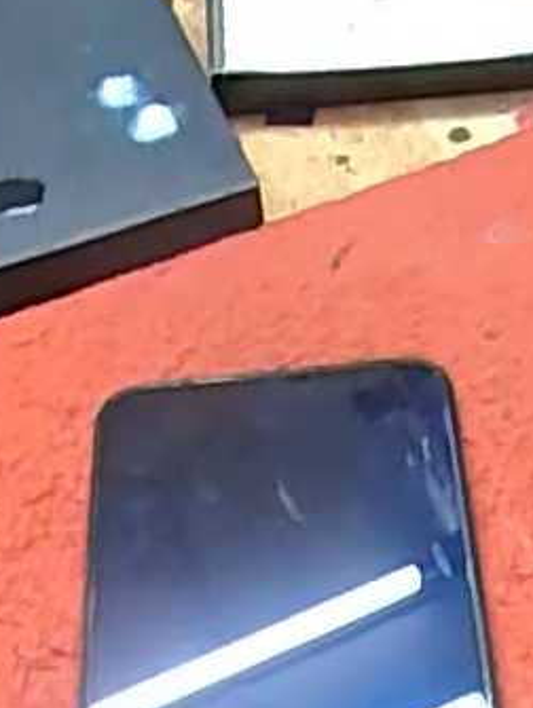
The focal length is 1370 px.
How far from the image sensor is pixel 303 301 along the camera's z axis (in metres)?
0.306

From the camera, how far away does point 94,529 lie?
0.905 ft

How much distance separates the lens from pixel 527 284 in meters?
0.301

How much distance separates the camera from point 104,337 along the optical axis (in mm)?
307

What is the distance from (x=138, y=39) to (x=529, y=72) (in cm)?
9.9

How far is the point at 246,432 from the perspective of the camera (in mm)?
278

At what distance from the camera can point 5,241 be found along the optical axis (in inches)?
12.10

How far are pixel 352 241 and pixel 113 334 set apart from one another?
0.058 meters

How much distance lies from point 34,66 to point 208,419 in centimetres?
11.1

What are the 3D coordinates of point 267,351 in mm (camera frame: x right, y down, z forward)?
(0, -1, 298)

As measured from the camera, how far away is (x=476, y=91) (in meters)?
0.340

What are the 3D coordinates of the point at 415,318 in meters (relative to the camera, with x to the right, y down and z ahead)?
(0.033, -0.008, 0.298)

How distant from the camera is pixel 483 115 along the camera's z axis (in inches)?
13.29

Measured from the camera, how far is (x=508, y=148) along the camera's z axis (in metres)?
0.327

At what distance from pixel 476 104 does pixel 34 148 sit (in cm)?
11.0

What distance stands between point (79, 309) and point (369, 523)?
8.6cm

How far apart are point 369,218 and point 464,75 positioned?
0.163 ft

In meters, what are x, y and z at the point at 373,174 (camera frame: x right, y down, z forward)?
(0.026, -0.044, 0.332)
